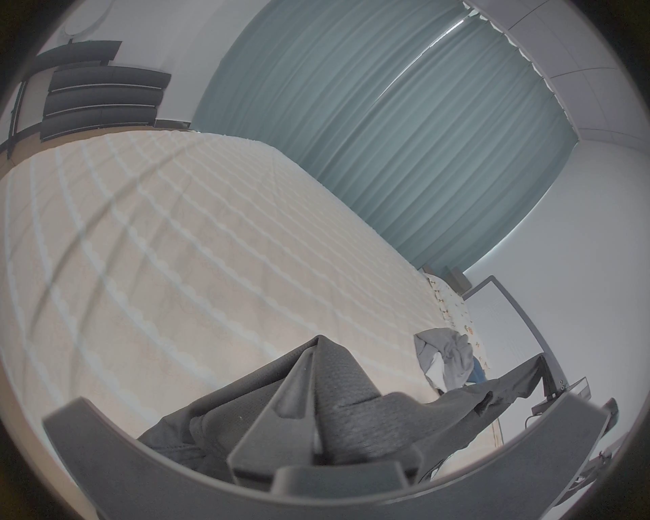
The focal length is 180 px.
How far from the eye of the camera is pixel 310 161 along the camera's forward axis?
1.39 meters

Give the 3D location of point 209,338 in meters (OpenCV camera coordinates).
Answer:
(-0.147, 0.100, 0.188)

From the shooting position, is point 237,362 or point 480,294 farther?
point 480,294

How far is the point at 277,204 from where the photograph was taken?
0.54m

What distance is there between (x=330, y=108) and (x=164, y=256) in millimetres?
1566

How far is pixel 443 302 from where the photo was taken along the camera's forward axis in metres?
1.00

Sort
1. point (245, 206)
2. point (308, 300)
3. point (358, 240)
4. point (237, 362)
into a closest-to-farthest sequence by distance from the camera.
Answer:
point (237, 362) < point (308, 300) < point (245, 206) < point (358, 240)

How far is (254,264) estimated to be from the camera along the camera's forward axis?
0.32 metres

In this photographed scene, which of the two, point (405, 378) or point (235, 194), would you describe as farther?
point (235, 194)

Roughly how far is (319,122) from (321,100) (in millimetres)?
192

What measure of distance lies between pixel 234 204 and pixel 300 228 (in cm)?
20.8

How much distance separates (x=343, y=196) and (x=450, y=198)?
928 mm

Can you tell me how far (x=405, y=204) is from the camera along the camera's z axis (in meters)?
1.37

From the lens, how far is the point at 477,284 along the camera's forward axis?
1.24 m

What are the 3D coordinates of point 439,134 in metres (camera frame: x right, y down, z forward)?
(0.906, -0.982, 1.044)

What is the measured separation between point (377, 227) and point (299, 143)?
3.303 feet

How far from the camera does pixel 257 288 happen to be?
11.43 inches

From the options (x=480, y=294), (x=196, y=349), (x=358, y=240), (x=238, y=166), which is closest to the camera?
(x=196, y=349)

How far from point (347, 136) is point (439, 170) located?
793 millimetres

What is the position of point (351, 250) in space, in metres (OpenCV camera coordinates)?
(0.108, -0.038, 0.682)

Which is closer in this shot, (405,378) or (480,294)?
(405,378)

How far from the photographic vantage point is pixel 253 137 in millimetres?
1381

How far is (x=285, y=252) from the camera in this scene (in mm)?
406
